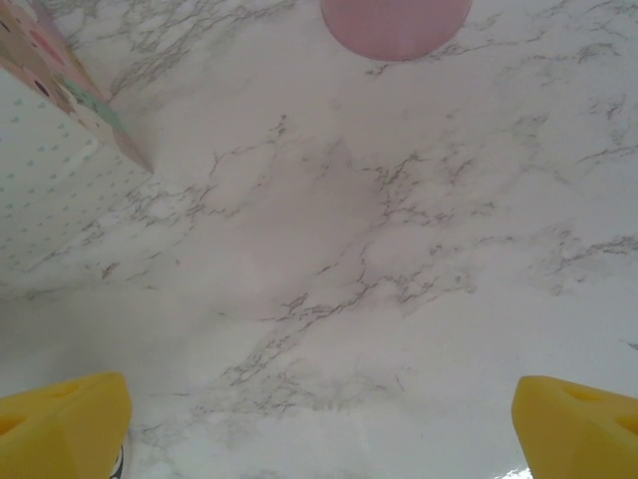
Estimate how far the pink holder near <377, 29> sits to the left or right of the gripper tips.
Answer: 1.3 inches to the right
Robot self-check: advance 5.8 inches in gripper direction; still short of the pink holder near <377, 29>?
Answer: Yes
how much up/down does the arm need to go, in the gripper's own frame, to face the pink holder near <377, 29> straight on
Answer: 3.6 inches up
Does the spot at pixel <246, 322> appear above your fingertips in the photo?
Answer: Yes
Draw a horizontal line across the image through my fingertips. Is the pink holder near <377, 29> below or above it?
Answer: Above
